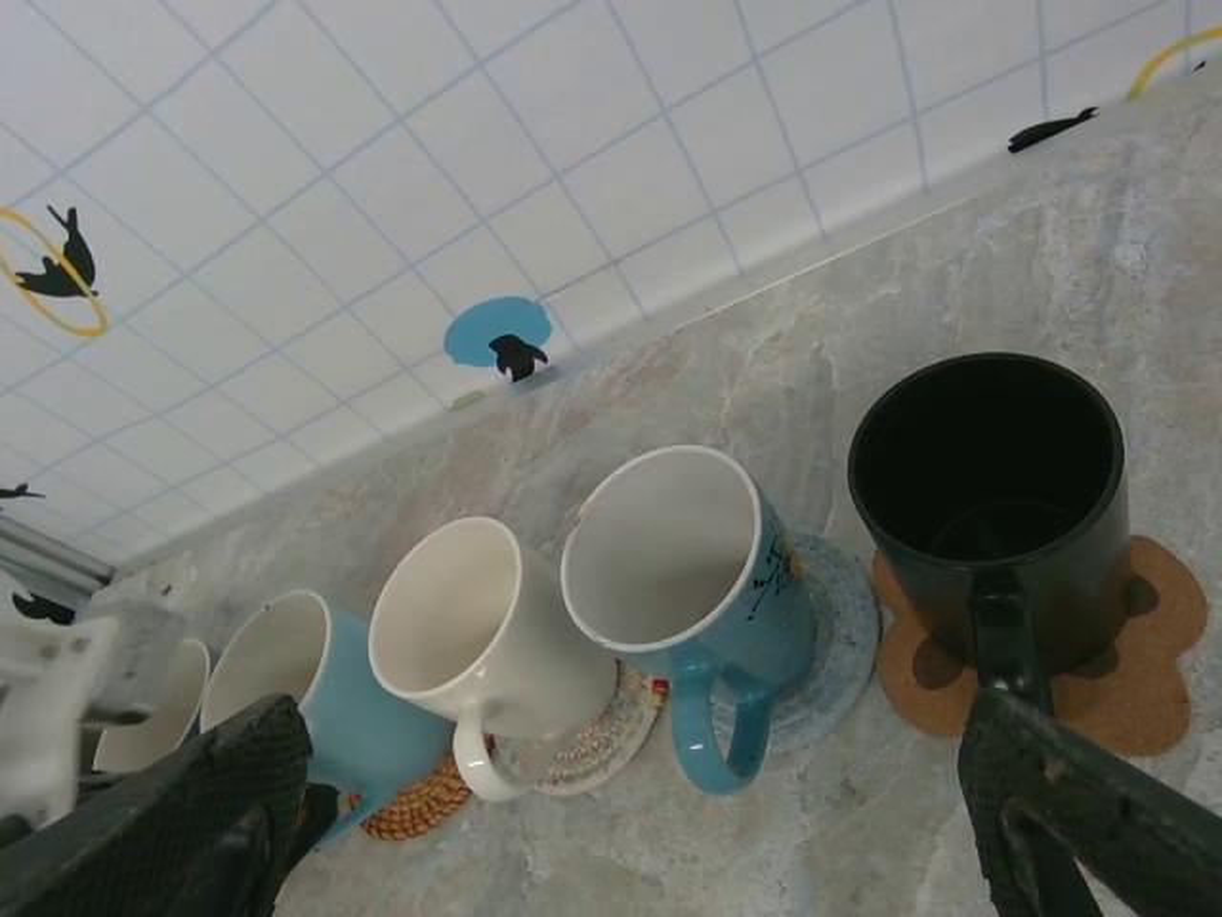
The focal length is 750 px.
- Can you work out the 3D position of the white cup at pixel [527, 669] relative to the camera? Please use x right, y down, z forward and give the numbers in cm.
= -3.6, 8.5, 30.1
